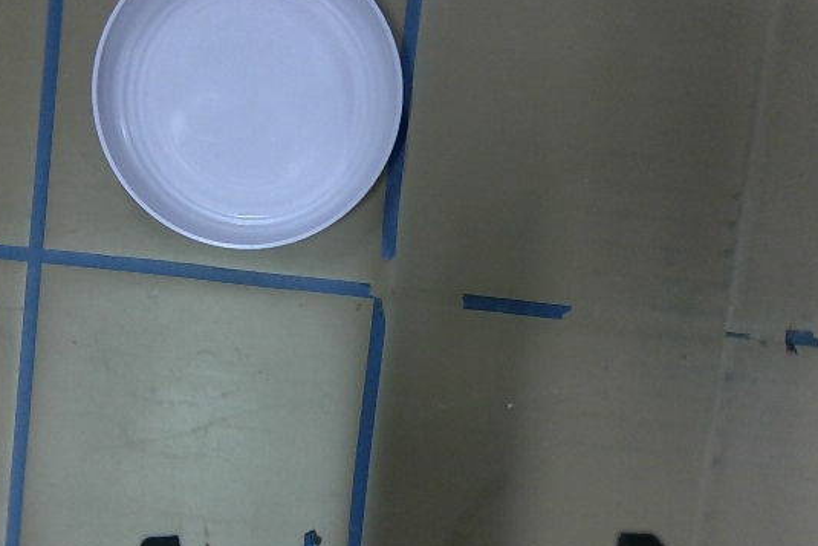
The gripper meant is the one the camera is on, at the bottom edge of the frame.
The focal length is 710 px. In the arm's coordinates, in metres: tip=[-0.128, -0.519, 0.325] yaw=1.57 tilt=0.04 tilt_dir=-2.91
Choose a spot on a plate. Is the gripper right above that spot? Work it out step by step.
Plate: at (246, 71)
Where the gripper would land: (371, 338)
Gap right in the picture ≈ -0.083 m
Gap up in the picture ≈ 0.182 m
Picture right, in the arm's axes = (cos(yaw), sin(yaw)) = (cos(1.57), sin(1.57)) = (0.001, 1.000)
Picture up, in the arm's axes = (-sin(yaw), cos(yaw)) = (-1.000, 0.001)
Move = gap right × picture right + gap up × picture up = -0.083 × (0.001, 1.000) + 0.182 × (-1.000, 0.001) = (-0.182, -0.083) m
Target = tip + move = (-0.128, -0.519) + (-0.182, -0.083) = (-0.310, -0.602) m
Distance to move = √((-0.182)² + (-0.083)²) = 0.200 m
Lined up (within 0.02 m)? 0.200 ≥ 0.02, so no
